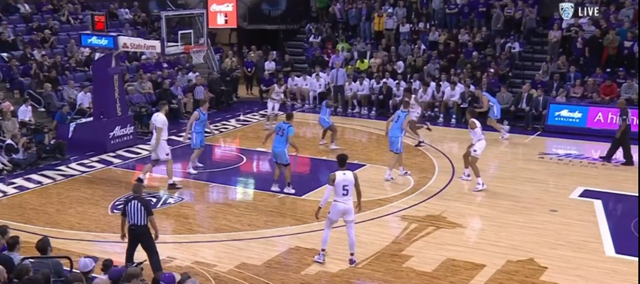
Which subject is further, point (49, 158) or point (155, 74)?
point (155, 74)

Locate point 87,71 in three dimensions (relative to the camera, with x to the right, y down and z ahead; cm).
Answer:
(-716, -218, 2400)

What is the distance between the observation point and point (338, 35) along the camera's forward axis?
3112 centimetres

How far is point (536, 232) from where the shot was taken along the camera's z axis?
13.1m

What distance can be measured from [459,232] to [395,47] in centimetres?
1662

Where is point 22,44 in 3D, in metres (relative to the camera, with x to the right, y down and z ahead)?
(-9.01, -2.96, 23.59)

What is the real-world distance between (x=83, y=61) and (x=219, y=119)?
4.56m

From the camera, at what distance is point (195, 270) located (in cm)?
1124

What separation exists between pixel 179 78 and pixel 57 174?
8.54m

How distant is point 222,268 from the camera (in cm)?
1132

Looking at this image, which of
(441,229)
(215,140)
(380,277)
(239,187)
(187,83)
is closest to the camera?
(380,277)

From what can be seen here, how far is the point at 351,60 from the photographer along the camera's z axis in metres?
28.6

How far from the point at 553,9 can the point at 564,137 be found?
9351mm

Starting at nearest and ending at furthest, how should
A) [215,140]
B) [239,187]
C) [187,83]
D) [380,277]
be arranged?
[380,277], [239,187], [215,140], [187,83]

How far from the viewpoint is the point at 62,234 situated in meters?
12.9

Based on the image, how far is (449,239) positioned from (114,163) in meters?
8.97

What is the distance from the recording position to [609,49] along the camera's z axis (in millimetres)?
25156

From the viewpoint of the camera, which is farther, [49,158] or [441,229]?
[49,158]

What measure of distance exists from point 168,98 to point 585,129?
40.1 ft

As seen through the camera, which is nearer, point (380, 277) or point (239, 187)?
point (380, 277)

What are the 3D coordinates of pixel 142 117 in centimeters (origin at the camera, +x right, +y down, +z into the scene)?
(-495, -68, 2167)

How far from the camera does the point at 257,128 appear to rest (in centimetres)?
2266

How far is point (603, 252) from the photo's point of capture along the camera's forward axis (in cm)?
1203
